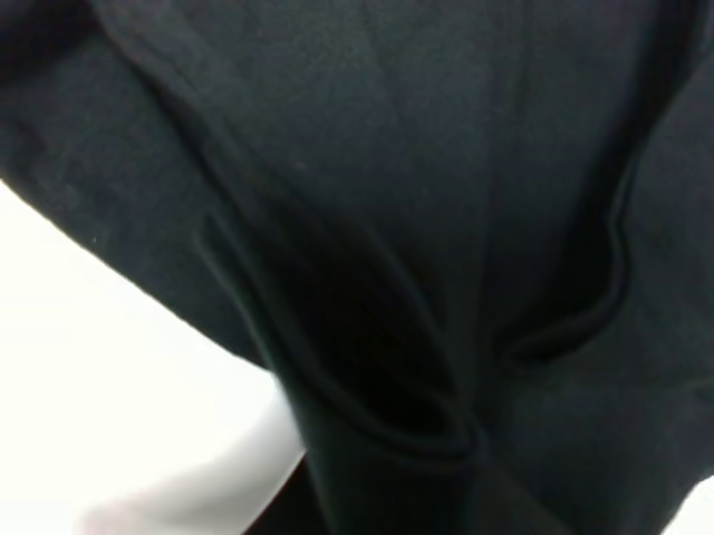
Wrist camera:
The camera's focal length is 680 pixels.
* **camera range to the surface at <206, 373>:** 0.176 metres
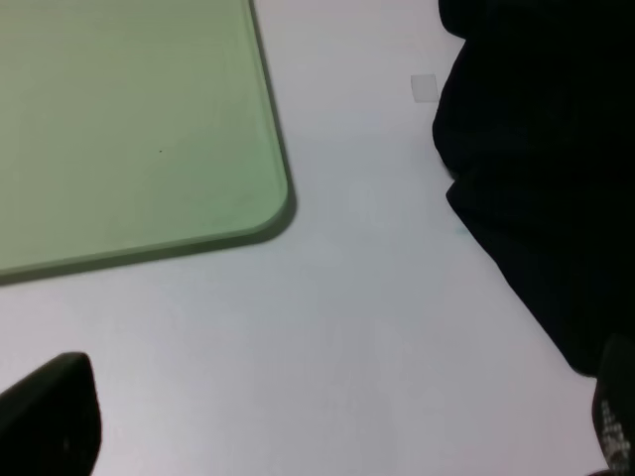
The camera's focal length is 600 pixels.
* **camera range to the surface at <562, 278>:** 0.385 metres
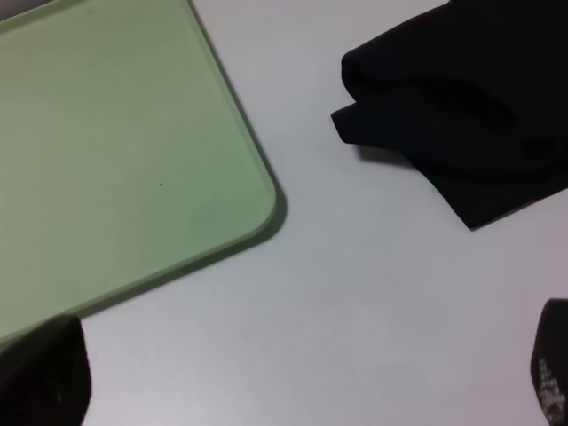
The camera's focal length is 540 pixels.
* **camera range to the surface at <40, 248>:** 0.426 metres
